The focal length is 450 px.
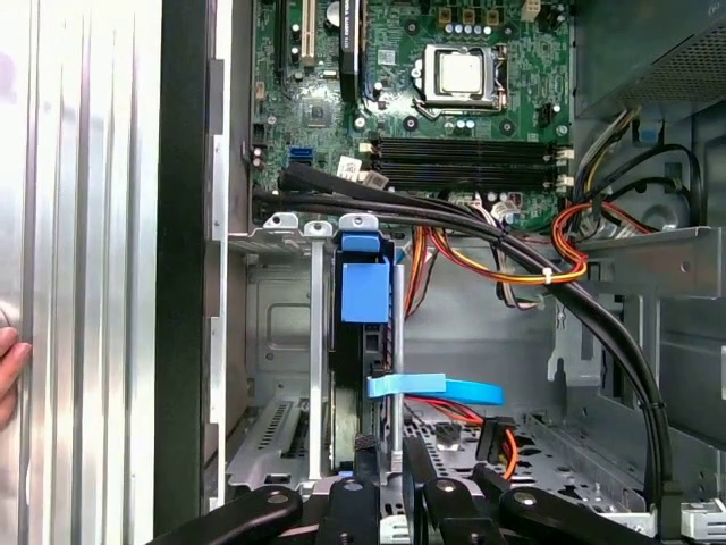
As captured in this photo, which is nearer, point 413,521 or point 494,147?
point 413,521

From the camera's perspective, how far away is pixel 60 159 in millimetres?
351

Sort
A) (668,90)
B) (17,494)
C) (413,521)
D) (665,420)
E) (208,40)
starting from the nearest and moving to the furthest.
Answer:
1. (413,521)
2. (208,40)
3. (665,420)
4. (668,90)
5. (17,494)

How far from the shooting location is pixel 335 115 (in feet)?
1.128

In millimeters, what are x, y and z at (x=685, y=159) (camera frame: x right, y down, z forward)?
(264, -97, 363)

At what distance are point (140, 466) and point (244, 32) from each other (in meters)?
0.344

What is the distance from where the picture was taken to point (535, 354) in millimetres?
366

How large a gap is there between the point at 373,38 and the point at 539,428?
320 mm

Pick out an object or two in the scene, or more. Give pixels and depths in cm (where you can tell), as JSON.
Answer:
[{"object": "disk", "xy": [361, 342], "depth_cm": 20.5}, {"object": "slatted counter", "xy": [92, 227], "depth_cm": 35.2}, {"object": "motherboard", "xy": [386, 102], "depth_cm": 34.5}, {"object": "flat blue cable", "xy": [437, 390]}, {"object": "drive cage", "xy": [285, 342], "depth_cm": 35.4}]

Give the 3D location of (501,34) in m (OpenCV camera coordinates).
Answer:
(0.109, -0.191, 0.349)

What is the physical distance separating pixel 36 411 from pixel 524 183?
422 mm

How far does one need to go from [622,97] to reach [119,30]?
1.272 feet

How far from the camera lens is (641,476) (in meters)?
0.258

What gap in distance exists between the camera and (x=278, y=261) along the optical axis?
0.352 m

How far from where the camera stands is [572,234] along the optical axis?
33.7 centimetres

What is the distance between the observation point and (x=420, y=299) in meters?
0.361

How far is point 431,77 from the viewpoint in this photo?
13.48 inches

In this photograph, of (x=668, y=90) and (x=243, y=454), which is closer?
(x=243, y=454)
